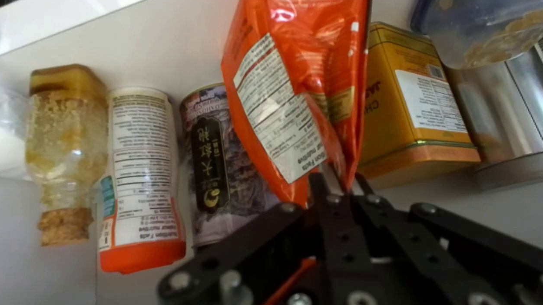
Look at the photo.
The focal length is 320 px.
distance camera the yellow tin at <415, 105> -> 22.0 cm, roughly.
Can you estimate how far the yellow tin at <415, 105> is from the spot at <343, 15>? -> Approximately 9.6 cm.
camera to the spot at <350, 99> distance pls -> I'd estimate 14.9 cm.
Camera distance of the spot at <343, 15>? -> Its depth is about 15.8 cm.
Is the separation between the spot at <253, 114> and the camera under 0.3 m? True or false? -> true
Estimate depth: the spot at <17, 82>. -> Close to 23.4 cm.
